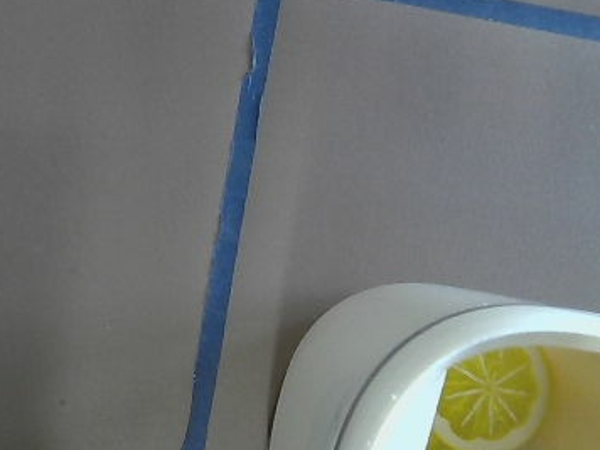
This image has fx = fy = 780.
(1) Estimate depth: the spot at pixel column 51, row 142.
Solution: 31.5 centimetres
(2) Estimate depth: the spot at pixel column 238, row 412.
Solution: 33.1 centimetres
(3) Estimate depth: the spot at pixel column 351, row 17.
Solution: 33.5 centimetres
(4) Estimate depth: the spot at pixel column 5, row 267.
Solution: 31.3 centimetres
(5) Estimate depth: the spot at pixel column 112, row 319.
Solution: 32.1 centimetres
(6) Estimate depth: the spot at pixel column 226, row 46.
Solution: 32.7 centimetres
